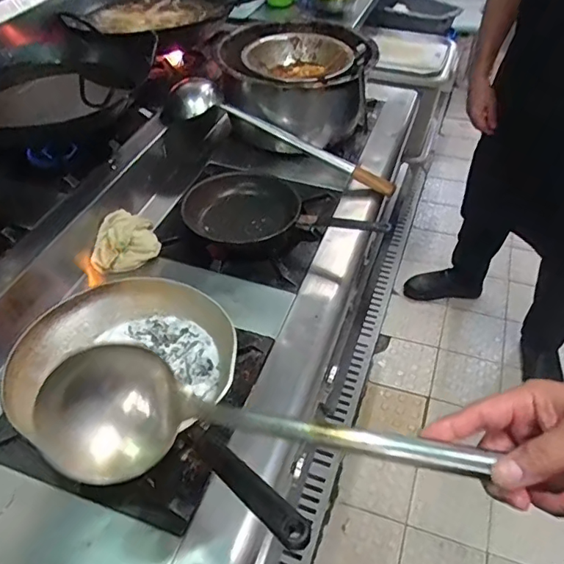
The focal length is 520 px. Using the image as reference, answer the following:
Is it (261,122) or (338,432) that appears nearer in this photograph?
(338,432)

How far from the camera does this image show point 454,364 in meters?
1.718

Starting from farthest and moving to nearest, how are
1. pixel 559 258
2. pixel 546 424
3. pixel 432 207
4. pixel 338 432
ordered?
pixel 432 207, pixel 559 258, pixel 338 432, pixel 546 424

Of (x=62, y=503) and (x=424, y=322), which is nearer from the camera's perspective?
(x=62, y=503)

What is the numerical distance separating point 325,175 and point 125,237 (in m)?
0.432

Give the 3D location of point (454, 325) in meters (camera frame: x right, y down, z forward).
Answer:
(0.617, 0.156, 1.848)

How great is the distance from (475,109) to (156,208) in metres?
0.901

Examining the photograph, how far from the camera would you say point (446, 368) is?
1709 mm

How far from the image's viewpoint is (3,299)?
76.0cm

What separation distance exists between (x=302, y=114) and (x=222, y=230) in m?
0.316

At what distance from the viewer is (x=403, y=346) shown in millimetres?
1764

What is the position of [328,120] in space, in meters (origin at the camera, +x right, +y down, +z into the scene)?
(0.099, -0.341, 1.095)

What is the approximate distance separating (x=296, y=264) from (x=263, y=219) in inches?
4.69

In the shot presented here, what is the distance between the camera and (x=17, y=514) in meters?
0.613

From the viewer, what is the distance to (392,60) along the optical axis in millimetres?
1897

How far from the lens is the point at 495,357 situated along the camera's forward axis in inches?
68.30

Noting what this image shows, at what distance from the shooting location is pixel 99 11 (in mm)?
1252

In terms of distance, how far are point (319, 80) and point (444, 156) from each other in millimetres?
1708

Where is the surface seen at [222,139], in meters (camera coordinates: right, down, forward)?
(-0.134, -0.324, 1.176)

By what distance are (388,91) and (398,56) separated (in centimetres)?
70.4

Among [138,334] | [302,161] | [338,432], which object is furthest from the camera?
[302,161]

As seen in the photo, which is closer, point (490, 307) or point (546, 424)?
point (546, 424)

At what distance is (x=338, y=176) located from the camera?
3.483ft
